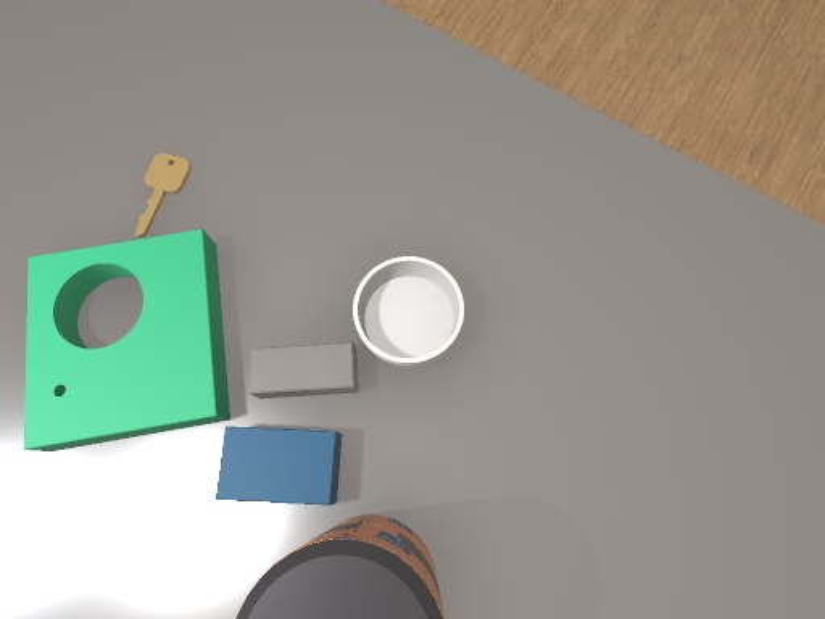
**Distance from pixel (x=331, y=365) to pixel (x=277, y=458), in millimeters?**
52

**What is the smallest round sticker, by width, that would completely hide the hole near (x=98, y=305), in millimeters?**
48

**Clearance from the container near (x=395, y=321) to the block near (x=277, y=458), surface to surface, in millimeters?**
43

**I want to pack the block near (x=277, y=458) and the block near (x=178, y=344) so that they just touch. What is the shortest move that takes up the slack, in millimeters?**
8

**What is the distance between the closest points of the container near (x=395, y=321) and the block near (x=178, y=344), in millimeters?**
75

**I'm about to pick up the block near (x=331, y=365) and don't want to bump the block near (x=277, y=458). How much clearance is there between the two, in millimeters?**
17

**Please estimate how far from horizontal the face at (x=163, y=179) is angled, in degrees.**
1

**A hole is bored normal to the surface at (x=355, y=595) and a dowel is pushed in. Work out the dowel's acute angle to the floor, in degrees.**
90

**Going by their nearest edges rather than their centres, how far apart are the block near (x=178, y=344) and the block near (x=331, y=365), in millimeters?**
17

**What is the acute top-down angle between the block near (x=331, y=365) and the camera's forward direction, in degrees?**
88

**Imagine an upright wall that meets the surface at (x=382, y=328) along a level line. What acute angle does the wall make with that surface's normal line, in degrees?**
0

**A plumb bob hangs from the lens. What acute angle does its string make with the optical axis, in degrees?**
16

